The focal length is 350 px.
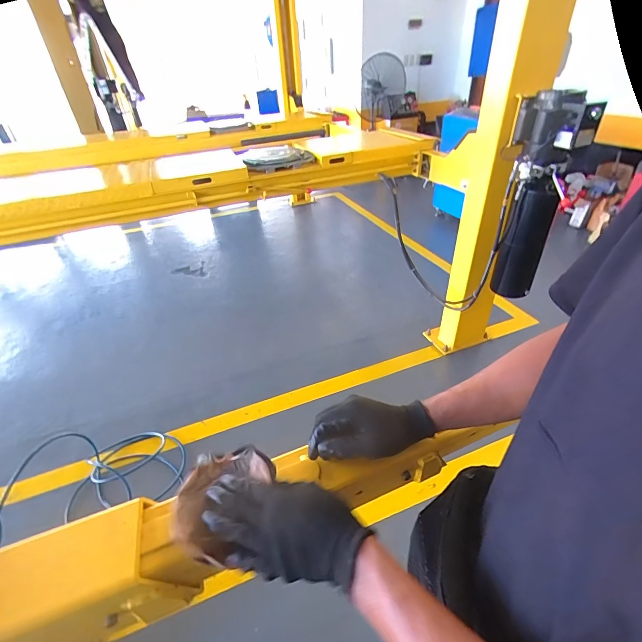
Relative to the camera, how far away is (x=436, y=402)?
1.576 feet

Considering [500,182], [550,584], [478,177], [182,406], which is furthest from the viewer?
[182,406]

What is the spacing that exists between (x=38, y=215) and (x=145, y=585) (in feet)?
5.530

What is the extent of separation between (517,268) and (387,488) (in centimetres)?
152.9

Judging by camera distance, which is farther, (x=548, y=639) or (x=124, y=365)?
(x=124, y=365)

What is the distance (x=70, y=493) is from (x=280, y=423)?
97.1 centimetres

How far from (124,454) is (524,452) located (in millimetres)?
1803

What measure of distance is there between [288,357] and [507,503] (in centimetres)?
192.9

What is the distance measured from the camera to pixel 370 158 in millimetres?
2206

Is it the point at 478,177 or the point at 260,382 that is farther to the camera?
the point at 260,382

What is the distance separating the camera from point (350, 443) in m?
0.461

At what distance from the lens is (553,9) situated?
1.313 meters

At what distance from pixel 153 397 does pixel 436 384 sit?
1649 mm

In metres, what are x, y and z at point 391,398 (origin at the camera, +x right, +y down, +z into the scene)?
(0.392, 0.430, 1.944)

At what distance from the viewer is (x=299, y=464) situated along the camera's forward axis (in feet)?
1.602

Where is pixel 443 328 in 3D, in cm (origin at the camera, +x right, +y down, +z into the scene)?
(76.6, 4.4, 220.2)

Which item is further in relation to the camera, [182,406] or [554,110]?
[182,406]

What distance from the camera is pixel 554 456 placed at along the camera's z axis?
0.275m

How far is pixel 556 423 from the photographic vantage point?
0.282m

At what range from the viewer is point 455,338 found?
7.077 feet

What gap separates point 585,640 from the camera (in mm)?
228

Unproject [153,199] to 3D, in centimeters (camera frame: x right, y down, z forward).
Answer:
(-81.0, -58.6, 169.8)

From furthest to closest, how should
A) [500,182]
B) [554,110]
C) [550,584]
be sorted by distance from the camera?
[500,182] → [554,110] → [550,584]
